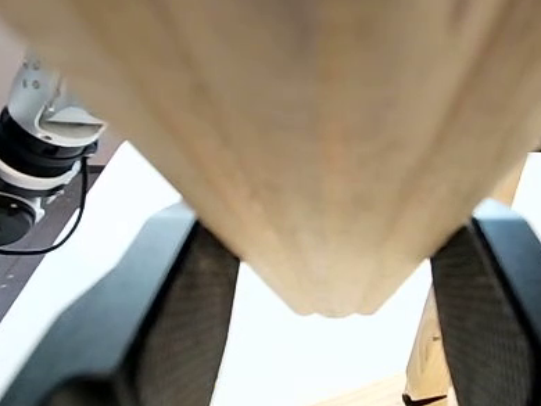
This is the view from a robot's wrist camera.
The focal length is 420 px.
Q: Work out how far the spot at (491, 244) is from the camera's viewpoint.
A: Roughly 65 mm from the viewpoint.
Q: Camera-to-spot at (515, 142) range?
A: That's 55 mm.
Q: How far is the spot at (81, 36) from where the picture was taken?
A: Looks like 49 mm.
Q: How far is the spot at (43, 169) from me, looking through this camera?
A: About 352 mm.
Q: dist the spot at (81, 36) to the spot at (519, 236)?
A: Looks like 69 mm.
